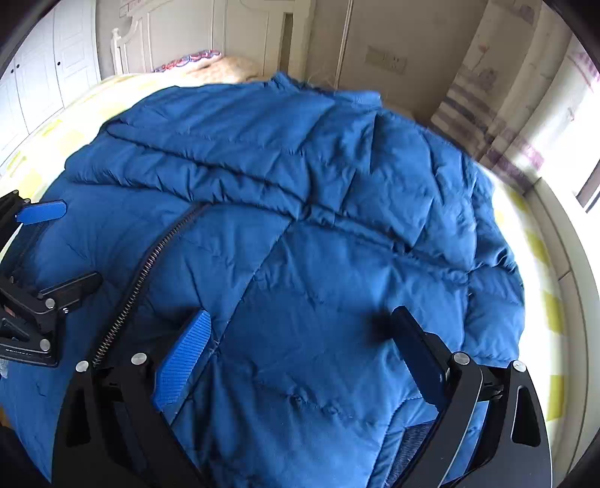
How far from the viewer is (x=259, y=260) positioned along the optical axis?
0.13 metres

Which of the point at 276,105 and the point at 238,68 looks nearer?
the point at 276,105

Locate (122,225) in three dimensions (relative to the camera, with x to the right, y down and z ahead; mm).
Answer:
(-137, -18, 137)

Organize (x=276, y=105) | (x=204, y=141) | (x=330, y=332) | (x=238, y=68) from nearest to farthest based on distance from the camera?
(x=330, y=332), (x=204, y=141), (x=276, y=105), (x=238, y=68)

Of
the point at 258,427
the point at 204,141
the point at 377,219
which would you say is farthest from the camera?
the point at 204,141

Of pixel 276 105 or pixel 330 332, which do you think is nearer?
pixel 330 332

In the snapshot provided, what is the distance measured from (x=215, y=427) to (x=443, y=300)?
5.50 inches

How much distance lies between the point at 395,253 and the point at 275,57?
1127 mm

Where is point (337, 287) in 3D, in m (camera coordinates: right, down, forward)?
(0.019, 0.020, 0.120)

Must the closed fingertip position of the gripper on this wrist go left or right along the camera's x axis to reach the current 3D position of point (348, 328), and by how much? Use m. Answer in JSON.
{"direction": "right", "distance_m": 0.022}

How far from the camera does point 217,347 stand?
0.333 feet

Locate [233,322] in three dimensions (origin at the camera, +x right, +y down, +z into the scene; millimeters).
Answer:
(-33, 36, 106)

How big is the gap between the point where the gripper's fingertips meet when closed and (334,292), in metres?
0.02

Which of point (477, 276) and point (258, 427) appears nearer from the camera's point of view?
point (258, 427)

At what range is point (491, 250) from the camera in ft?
0.43

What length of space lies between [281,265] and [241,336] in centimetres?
4.4

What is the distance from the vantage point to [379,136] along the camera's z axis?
157 mm

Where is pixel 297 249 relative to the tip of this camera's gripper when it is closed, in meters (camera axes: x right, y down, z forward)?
(-0.003, -0.036, 0.004)

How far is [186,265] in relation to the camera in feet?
0.40

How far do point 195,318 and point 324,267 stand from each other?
72 millimetres

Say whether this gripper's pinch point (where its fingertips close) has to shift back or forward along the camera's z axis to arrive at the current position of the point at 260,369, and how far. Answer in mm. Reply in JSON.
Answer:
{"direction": "back", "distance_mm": 34}

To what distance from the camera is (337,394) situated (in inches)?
3.51

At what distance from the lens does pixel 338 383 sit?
0.09 m

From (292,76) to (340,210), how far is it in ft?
3.48

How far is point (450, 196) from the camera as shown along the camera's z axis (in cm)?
13.0

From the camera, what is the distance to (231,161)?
0.474 feet

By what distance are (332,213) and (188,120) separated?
0.16 metres
